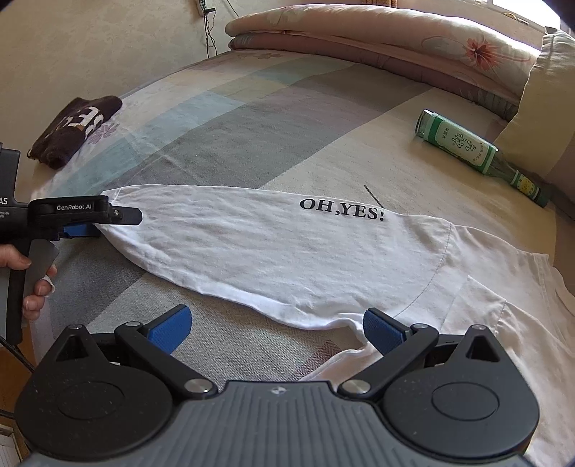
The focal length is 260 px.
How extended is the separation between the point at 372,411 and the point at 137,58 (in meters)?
1.750

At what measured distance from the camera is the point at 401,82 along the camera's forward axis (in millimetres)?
516

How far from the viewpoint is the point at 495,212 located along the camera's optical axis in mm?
250

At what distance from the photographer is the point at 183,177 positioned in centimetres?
34.6

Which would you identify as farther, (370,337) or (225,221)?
(225,221)

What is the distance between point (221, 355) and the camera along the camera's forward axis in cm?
19.7

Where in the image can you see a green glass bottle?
[464, 147]

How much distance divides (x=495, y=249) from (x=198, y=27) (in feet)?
6.042

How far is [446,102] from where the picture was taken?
0.439 meters

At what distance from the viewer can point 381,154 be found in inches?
12.99

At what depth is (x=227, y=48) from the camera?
140.5cm

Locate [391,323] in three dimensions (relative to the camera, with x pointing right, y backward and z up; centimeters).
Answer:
(4.9, -10.5, -3.3)

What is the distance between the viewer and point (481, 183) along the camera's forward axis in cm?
28.3

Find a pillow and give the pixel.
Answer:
(546, 108)

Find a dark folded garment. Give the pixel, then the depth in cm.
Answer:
(72,129), 49.7 cm

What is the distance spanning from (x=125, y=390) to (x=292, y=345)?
0.162 metres

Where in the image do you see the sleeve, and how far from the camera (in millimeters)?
(252, 252), 256 millimeters

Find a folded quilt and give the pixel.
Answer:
(377, 40)

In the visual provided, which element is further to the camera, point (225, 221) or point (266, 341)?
point (225, 221)

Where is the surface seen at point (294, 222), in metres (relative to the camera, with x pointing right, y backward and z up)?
(0.017, -0.272, 0.025)

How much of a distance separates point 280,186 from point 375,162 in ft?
0.428

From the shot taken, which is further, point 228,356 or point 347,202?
point 347,202
